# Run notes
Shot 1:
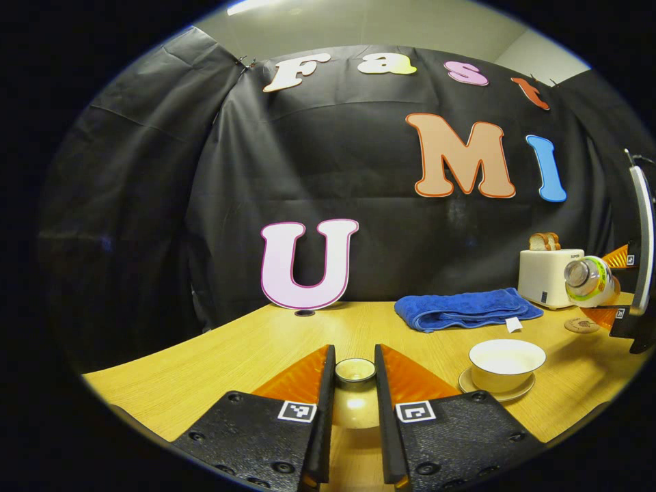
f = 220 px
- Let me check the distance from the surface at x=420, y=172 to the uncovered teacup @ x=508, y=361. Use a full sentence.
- distance from the surface at x=420, y=172 to the uncovered teacup @ x=508, y=361 is roughly 0.622m
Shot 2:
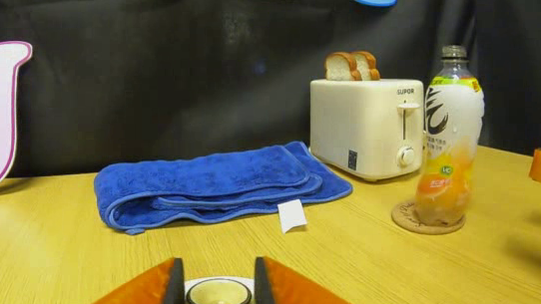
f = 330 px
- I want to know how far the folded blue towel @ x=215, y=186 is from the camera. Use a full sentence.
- The distance between the lens and the folded blue towel @ x=215, y=186 is 0.443m.
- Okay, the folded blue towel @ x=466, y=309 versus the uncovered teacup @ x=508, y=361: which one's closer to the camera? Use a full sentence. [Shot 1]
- Between the folded blue towel @ x=466, y=309 and the uncovered teacup @ x=508, y=361, the one more in the foreground is the uncovered teacup.
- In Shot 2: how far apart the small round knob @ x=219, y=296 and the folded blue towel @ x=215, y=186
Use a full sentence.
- Going straight from the small round knob @ x=219, y=296 to the folded blue towel @ x=215, y=186 covers 0.318m.
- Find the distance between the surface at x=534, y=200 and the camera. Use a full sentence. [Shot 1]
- The surface at x=534, y=200 has a depth from the camera of 0.517m.
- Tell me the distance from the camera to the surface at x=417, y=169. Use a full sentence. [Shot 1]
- The surface at x=417, y=169 is at a depth of 0.605m.
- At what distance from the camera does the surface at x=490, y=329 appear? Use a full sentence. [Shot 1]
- The depth at the surface at x=490, y=329 is 0.341m.
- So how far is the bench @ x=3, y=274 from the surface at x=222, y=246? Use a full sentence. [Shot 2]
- The 3D distance between the bench @ x=3, y=274 and the surface at x=222, y=246 comes to 0.239m.
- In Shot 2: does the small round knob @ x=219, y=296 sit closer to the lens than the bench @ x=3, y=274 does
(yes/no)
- Yes
